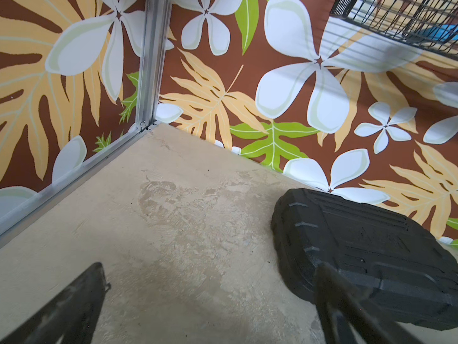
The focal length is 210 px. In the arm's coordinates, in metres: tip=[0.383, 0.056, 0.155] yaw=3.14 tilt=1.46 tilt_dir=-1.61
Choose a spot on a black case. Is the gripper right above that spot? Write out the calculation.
Black case: pixel (373, 256)
Spot straight below the gripper: below the image
Offset right in the image ≈ 0.223 m
Offset up in the image ≈ 0.094 m
Image right, in the arm's axes = (cos(yaw), sin(yaw)) = (cos(3.14), sin(3.14)) = (-1.000, 0.002)
Image up, in the arm's axes = (-sin(yaw), cos(yaw)) = (-0.002, -1.000)
Move = offset right · image right + offset up · image up = 0.223 · (-1.000, 0.002) + 0.094 · (-0.002, -1.000) = (-0.223, -0.094) m
New position = tip + move = (0.383, 0.056) + (-0.223, -0.094) = (0.160, -0.038) m
Distance to move = √((-0.223)² + (-0.094)²) = 0.242 m
Lined up (within 0.02 m)? 0.242 ≥ 0.02, so no
